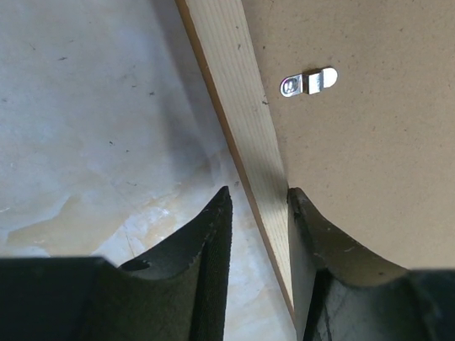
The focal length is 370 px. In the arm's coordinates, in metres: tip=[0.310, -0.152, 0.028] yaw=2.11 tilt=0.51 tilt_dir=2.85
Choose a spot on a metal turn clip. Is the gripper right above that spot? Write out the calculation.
Metal turn clip: pixel (307, 82)
Going straight down, the gripper lands at: (254, 187)
Gap right in the picture ≈ 0.023 m
Gap up in the picture ≈ 0.043 m
Picture right, in the arm's axes = (cos(yaw), sin(yaw)) = (cos(2.11), sin(2.11)) = (-0.513, 0.858)
Picture up, in the arm's axes = (-sin(yaw), cos(yaw)) = (-0.858, -0.513)
Move = gap right × picture right + gap up × picture up = 0.023 × (-0.513, 0.858) + 0.043 × (-0.858, -0.513) = (-0.049, -0.002) m
Goal = tip + move = (0.310, -0.152) + (-0.049, -0.002) = (0.261, -0.154) m
Distance to move = √((-0.049)² + (-0.002)²) = 0.049 m
Lined up (within 0.02 m)? 0.049 ≥ 0.02, so no
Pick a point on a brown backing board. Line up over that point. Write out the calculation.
Brown backing board: pixel (420, 115)
Going straight down, the gripper lands at: (254, 187)
Gap right in the picture ≈ 0.092 m
Gap up in the picture ≈ 0.015 m
Picture right, in the arm's axes = (cos(yaw), sin(yaw)) = (cos(2.11), sin(2.11)) = (-0.513, 0.858)
Picture up, in the arm's axes = (-sin(yaw), cos(yaw)) = (-0.858, -0.513)
Move = gap right × picture right + gap up × picture up = 0.092 × (-0.513, 0.858) + 0.015 × (-0.858, -0.513) = (-0.060, 0.071) m
Goal = tip + move = (0.310, -0.152) + (-0.060, 0.071) = (0.250, -0.081) m
Distance to move = √((-0.060)² + 0.071²) = 0.093 m
Already lined up (within 0.02 m)? 0.093 ≥ 0.02, so no
